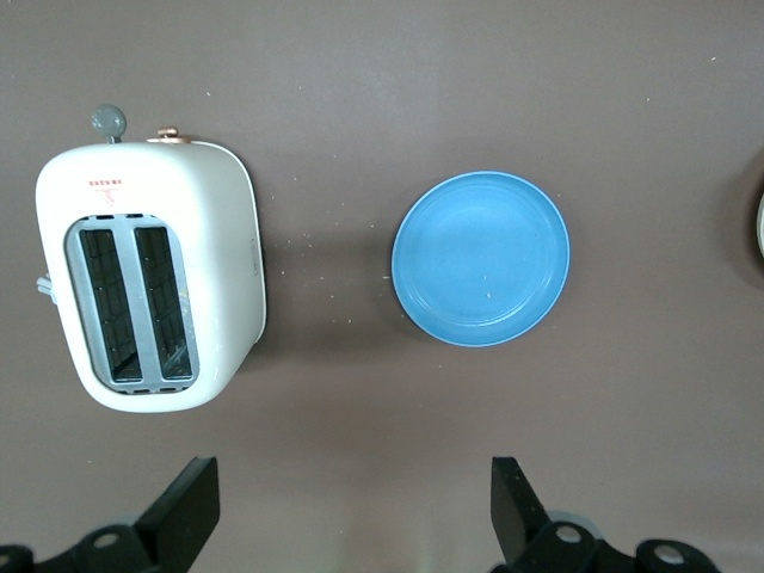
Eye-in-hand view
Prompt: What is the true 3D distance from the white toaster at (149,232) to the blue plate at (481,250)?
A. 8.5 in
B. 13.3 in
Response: B

